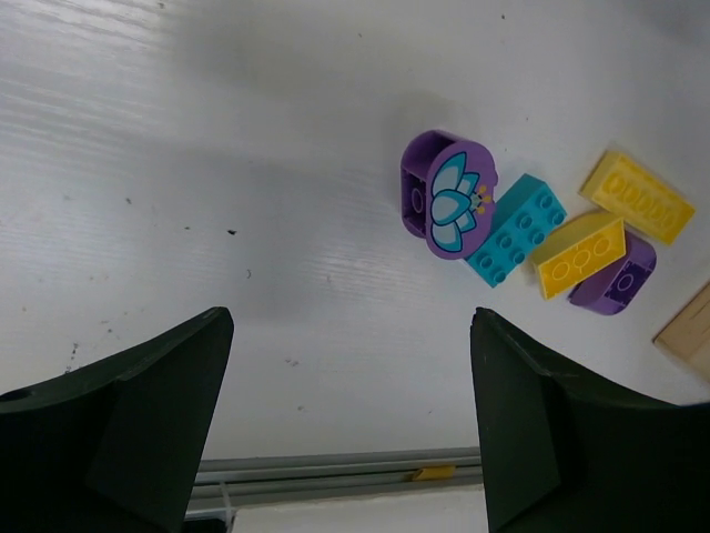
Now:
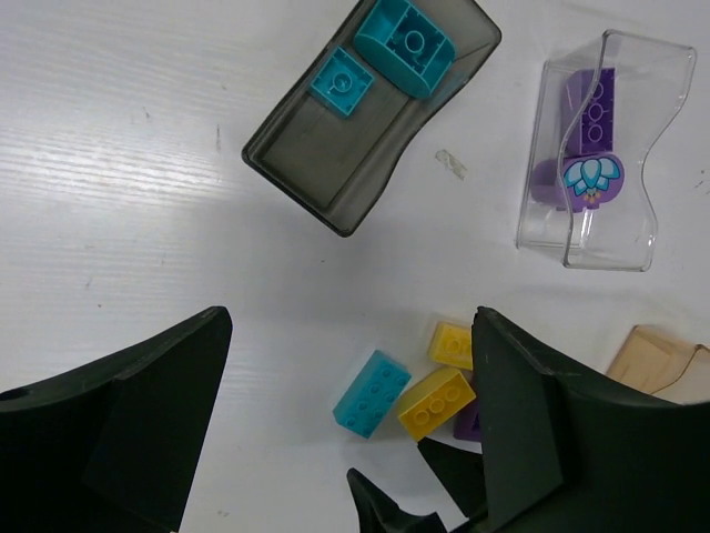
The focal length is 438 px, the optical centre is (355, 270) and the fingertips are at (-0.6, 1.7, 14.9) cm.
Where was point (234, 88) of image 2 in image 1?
out of view
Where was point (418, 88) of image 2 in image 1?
out of view
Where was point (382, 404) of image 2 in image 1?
[525, 246]
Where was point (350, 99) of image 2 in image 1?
out of view
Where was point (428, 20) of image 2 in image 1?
out of view
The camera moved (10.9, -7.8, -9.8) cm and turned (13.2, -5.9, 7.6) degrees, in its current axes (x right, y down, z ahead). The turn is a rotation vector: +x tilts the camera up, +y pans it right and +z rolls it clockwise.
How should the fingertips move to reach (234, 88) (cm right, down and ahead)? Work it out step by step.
In image 1: out of view, so can't triangulate
Estimated depth ≈ 29.1 cm
Right of the camera = (x - centre x) * depth / focal length = (234 - 355) * 29.1 / 438 = -8.0 cm
Down from the camera = (y - centre y) * depth / focal length = (88 - 270) * 29.1 / 438 = -12.1 cm
Offset = (right, down, depth) - fingertips = (-8.0, -12.1, 29.1) - (-0.6, 1.7, 14.9) = (-7.4, -13.8, 14.2) cm
If I closed now, would that point be between the fingertips? no
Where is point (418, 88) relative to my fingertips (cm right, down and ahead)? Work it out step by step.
In image 1: out of view, so can't triangulate
Estimated depth ≈ 29.5 cm
Right of the camera ≈ 4.3 cm
Down from the camera ≈ -12.4 cm
Offset = (right, down, depth) - fingertips = (4.3, -12.4, 29.5) - (-0.6, 1.7, 14.9) = (4.9, -14.1, 14.6) cm
If I closed now, would that point be between the fingertips? no
